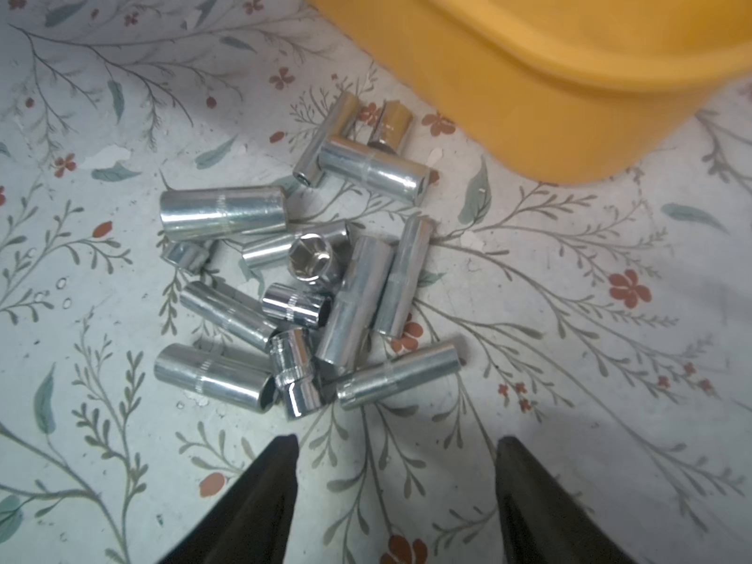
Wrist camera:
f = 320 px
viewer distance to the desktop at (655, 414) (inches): 4.4
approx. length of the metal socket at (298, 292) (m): 0.029
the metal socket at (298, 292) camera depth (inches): 5.2
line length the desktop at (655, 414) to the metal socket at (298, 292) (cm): 13.9
